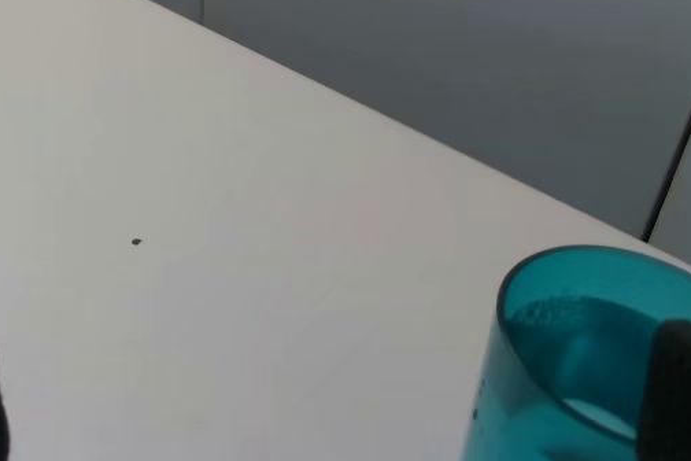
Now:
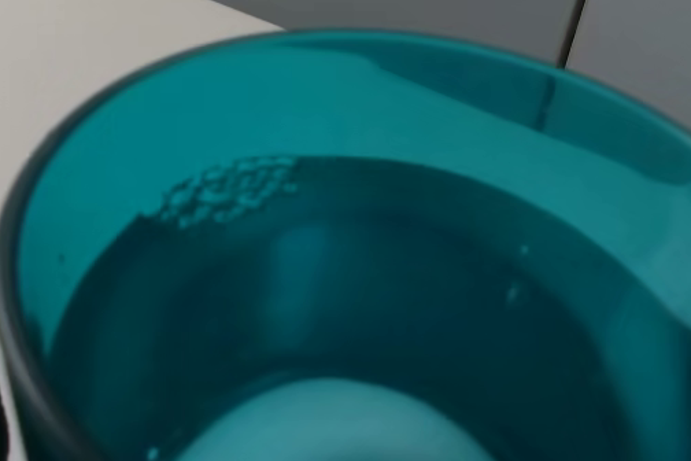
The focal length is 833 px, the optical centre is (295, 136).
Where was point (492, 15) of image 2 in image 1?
[615, 141]
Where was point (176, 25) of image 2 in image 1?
[398, 150]
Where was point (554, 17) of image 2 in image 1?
[665, 148]
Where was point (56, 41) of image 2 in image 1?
[323, 159]
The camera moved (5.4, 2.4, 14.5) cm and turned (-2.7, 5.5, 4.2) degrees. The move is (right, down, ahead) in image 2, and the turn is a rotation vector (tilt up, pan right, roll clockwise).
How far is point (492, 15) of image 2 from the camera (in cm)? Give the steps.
In image 1: (615, 141)
Lens distortion: small
Without the rotation = (615, 141) rotated by (2.7, -5.5, -4.2) degrees = (525, 82)
Shift in y = 82 - 15 = 67 px
Pixels from centre = 82 - 136 = -54 px
Depth = (focal length * move down - pixels from centre * move ahead) / shift = (833 * 2.4 - (-54) * 14.5) / 67 = (1999.2 - (-783)) / 67 = 2782.2 / 67 = 41.5 cm
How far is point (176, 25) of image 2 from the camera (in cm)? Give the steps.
In image 1: (398, 150)
Lens distortion: small
Without the rotation = (398, 150) rotated by (2.7, -5.5, -4.2) degrees = (317, 106)
Shift in x = 317 - 176 = 141 px
Pixels from centre = 317 - 295 = 22 px
Depth = (focal length * move right - pixels from centre * move ahead) / shift = (833 * 5.4 - 22 * 14.5) / 141 = (4498.2 - 319) / 141 = 4179.2 / 141 = 29.6 cm
